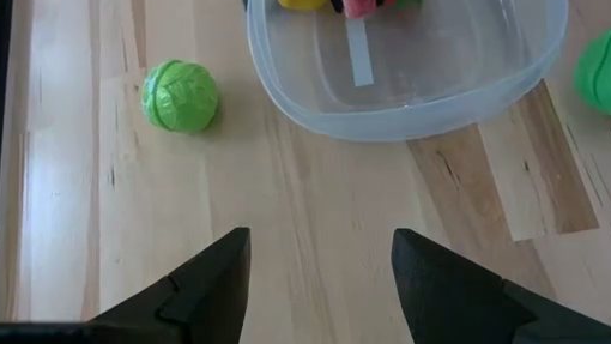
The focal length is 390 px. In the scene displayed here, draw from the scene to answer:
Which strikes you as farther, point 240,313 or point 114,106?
point 114,106

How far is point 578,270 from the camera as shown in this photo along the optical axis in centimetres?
20.0

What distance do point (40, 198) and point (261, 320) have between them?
0.202 metres

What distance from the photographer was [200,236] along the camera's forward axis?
25.2 centimetres

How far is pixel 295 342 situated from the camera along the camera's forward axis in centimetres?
21.9

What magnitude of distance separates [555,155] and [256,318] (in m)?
0.194

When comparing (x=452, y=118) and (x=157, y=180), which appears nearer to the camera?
(x=452, y=118)

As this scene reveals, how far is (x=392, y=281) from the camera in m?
0.218

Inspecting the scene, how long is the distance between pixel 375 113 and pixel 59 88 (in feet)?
0.873

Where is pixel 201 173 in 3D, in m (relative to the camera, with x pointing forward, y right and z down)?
(0.266, -0.072, 0.001)

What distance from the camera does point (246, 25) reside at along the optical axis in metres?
0.296

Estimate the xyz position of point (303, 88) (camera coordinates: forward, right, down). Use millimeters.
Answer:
(268, -1, -57)

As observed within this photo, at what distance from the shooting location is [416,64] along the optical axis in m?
0.255

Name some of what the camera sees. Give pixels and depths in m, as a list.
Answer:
- round green cabbage [180, 95]: 0.249 m

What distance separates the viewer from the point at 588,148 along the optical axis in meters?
0.217

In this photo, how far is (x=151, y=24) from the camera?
31.9 centimetres

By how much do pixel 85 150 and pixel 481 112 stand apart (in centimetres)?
28.2

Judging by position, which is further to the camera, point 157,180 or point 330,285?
point 157,180
